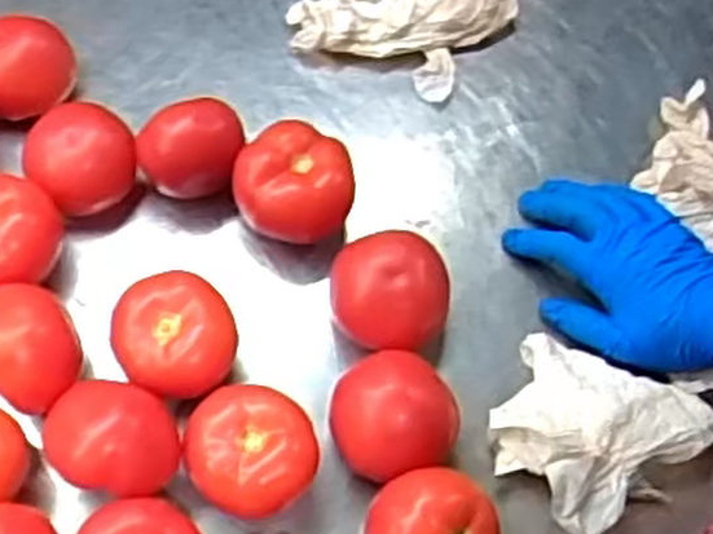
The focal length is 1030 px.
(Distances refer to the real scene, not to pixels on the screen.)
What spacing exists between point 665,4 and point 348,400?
41.2 cm

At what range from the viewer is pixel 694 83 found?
29.44 inches

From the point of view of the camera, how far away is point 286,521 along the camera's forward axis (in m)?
0.64

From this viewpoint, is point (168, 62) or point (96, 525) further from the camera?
point (168, 62)

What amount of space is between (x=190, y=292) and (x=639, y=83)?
0.38 meters

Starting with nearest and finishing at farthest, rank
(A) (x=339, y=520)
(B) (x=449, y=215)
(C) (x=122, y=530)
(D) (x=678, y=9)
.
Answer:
(C) (x=122, y=530) → (A) (x=339, y=520) → (B) (x=449, y=215) → (D) (x=678, y=9)

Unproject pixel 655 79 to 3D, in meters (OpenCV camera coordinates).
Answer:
(0.220, -0.138, 0.776)

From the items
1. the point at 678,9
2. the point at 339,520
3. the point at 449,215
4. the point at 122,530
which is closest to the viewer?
the point at 122,530

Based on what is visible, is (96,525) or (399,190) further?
(399,190)

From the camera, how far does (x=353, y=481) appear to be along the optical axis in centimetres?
64.8

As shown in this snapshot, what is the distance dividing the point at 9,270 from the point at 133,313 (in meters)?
0.09

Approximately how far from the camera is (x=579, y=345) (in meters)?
0.68

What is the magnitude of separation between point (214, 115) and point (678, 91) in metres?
0.34

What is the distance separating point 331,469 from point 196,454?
0.10m

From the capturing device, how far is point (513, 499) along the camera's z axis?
66.7cm

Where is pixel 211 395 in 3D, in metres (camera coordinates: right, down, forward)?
(-0.087, 0.077, 0.613)

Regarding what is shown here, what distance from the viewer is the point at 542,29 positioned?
0.78 m

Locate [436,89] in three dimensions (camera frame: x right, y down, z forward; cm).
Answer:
(5.8, -13.0, 75.9)

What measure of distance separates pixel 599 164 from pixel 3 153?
43.2cm

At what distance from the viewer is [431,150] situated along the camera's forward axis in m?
0.75

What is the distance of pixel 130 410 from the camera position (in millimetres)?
597

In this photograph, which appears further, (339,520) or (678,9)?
(678,9)

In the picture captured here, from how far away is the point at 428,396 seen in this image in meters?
0.62
